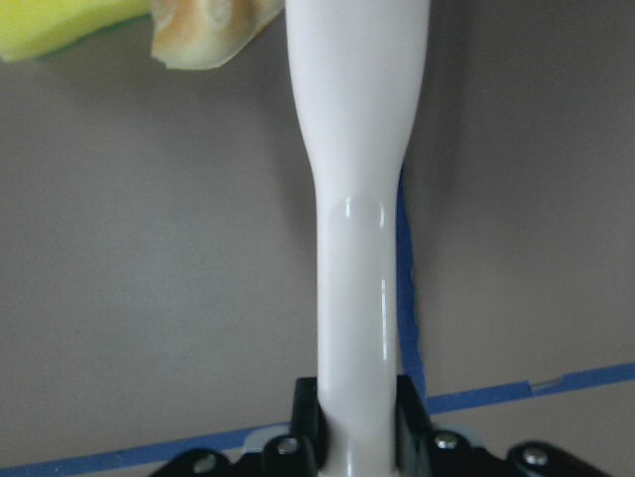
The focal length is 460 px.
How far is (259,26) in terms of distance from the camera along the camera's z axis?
170 mm

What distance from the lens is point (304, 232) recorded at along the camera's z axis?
0.639ft

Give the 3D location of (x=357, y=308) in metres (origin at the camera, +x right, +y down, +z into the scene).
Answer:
(0.011, 0.019, 0.129)

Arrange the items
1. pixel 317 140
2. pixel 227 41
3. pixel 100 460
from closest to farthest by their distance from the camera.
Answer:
pixel 317 140
pixel 227 41
pixel 100 460

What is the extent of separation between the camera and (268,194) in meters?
0.189

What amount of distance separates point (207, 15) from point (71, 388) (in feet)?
0.557

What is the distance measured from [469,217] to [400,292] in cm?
4.4

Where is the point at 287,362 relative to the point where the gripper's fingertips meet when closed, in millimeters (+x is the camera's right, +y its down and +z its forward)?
(-27, -2, 50)

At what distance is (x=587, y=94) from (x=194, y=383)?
209 millimetres

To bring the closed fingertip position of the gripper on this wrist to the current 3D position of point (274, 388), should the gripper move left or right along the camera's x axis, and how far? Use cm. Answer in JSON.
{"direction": "left", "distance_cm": 3.3}

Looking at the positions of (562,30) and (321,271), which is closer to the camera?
(321,271)

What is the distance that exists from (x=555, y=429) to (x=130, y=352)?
20.8 centimetres

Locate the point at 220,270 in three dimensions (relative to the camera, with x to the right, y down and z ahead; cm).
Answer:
(-4.2, 1.3, 19.7)

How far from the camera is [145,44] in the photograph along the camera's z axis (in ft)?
0.564

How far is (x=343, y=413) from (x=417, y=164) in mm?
105

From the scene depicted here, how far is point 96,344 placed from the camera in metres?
0.203

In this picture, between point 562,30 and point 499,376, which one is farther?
point 499,376

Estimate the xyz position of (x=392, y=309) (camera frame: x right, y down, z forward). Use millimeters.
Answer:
(21, 20, 133)

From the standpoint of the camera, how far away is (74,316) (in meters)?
0.199

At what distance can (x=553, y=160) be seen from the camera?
19.2cm

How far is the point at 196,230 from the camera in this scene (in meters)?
0.192

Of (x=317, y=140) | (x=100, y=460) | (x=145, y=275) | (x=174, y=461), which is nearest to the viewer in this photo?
(x=174, y=461)

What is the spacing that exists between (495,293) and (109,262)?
169 mm

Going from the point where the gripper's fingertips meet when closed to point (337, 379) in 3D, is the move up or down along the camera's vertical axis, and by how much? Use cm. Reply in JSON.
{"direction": "up", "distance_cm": 1.8}

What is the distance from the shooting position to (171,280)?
0.647ft

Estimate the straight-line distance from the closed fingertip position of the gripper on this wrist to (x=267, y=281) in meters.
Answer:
0.066

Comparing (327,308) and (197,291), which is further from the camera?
(197,291)
